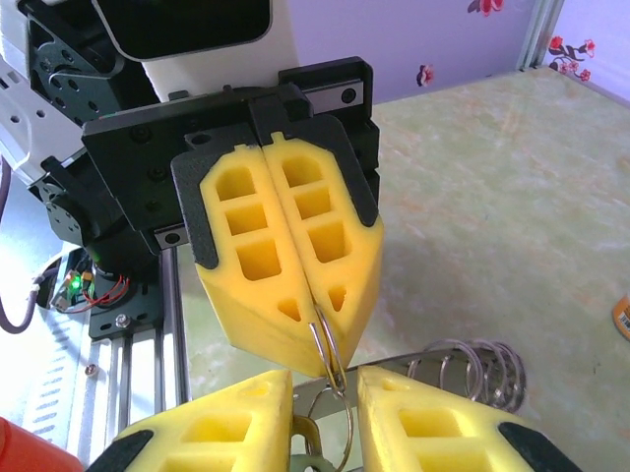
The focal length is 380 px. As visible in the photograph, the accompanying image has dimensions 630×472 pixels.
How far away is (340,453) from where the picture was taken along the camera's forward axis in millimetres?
298

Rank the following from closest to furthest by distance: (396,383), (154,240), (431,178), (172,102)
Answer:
(396,383)
(172,102)
(154,240)
(431,178)

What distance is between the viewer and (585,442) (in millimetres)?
281

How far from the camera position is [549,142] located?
54.6 centimetres

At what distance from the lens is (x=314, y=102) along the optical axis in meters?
0.143

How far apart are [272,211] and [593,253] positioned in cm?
42.7

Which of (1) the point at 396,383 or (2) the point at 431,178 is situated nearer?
(1) the point at 396,383

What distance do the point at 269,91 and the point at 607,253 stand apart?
428mm

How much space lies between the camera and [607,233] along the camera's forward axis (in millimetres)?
419

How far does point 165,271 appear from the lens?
0.426 m

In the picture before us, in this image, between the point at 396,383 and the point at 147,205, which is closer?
the point at 396,383

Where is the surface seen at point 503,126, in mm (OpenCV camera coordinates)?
(285, -169, 584)

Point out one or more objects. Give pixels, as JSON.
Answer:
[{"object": "ring", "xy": [349, 425]}]

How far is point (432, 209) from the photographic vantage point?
466 mm

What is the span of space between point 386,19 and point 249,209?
2.217 ft

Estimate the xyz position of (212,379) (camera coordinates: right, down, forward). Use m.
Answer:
(-0.093, 0.126, 0.336)

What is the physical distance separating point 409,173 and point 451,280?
183mm

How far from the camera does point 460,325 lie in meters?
0.355
